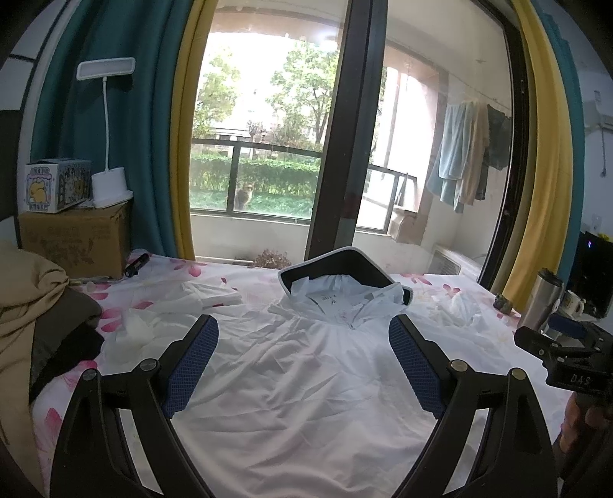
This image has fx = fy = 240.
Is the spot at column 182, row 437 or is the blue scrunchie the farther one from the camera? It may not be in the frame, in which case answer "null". null
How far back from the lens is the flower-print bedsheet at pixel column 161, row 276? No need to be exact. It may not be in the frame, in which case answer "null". About 16 in.
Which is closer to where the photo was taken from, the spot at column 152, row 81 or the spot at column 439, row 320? The spot at column 152, row 81.
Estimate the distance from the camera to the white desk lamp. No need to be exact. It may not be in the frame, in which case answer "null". About 15 in.
